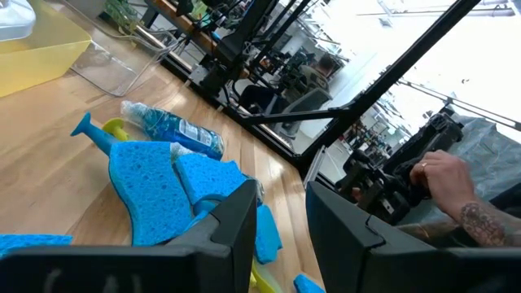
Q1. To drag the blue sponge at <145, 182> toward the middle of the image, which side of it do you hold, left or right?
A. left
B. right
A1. B

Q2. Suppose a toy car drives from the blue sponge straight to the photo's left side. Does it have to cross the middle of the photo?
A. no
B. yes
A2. A

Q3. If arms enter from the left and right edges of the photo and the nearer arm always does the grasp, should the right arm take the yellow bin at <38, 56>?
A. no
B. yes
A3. A

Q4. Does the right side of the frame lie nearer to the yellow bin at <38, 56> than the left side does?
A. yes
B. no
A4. B

